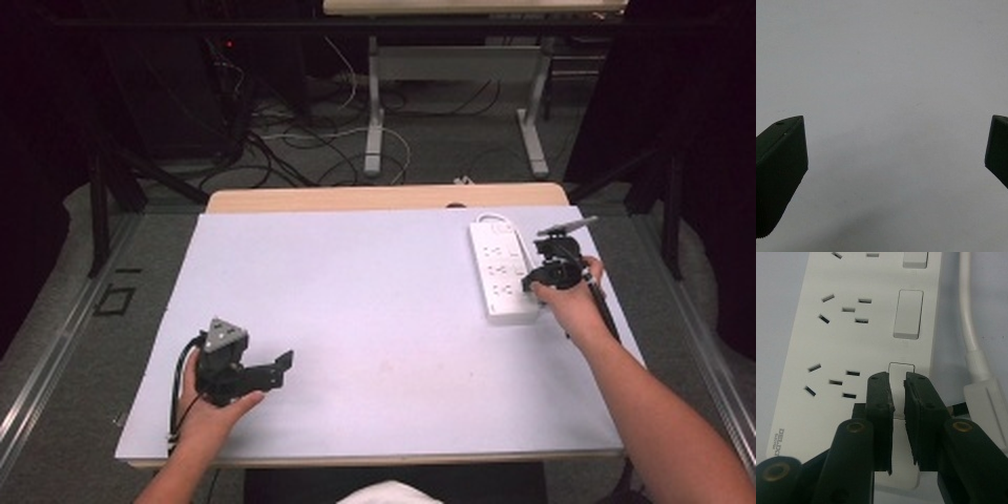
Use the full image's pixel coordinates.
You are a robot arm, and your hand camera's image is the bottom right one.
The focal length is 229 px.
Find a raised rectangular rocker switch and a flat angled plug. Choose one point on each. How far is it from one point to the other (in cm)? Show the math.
Raised rectangular rocker switch: pixel (908, 313), depth ≈ 12.9 cm
Flat angled plug: pixel (992, 414), depth ≈ 10.4 cm
Gap across the image ≈ 6.3 cm
Depth gap = 12.9 − 10.4 = 2.5 cm
Straight-line distance = √(gap across the image² + depth gap²) = √(6.3² + 2.5²) = 6.8 cm
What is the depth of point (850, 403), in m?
0.12
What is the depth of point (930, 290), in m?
0.13
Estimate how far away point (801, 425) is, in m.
0.13
